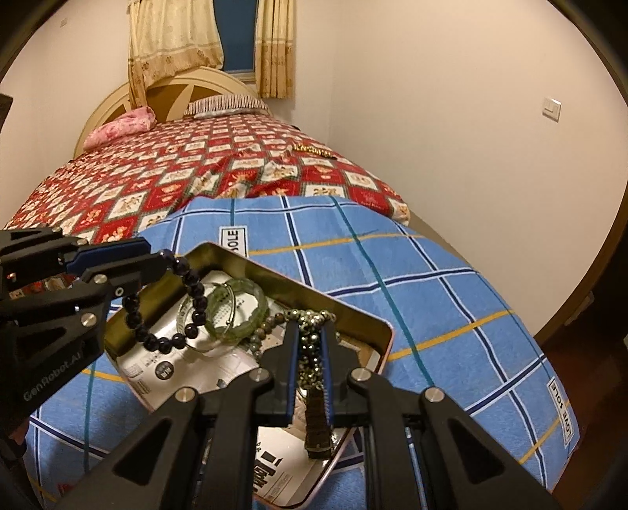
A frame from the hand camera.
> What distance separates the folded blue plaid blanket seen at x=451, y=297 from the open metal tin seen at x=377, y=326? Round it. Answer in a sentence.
The 3D distance between the folded blue plaid blanket seen at x=451, y=297 and the open metal tin seen at x=377, y=326 comes to 12 cm.
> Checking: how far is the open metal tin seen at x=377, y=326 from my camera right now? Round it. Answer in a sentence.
From where the picture was taken, the open metal tin seen at x=377, y=326 is about 18 cm away.
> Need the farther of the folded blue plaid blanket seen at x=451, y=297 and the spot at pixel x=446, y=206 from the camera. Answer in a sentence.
Between the folded blue plaid blanket seen at x=451, y=297 and the spot at pixel x=446, y=206, the more distant from the lens is the spot at pixel x=446, y=206.
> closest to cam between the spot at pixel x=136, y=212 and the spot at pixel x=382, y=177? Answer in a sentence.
Looking at the spot at pixel x=136, y=212 and the spot at pixel x=382, y=177, the camera sits closer to the spot at pixel x=136, y=212.
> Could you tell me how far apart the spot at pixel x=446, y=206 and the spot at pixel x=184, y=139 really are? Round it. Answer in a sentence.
As the crow flies, the spot at pixel x=446, y=206 to the spot at pixel x=184, y=139 is 139 cm.
